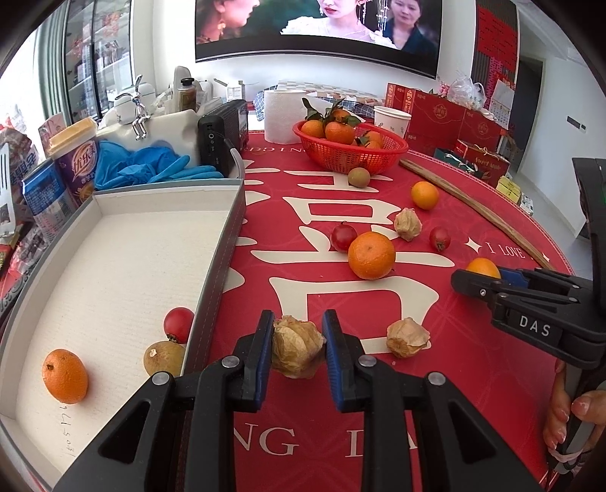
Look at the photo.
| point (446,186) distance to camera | 12in |
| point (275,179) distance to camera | 11in |
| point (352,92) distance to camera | 55in |
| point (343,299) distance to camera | 6in |
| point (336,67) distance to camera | 55in |
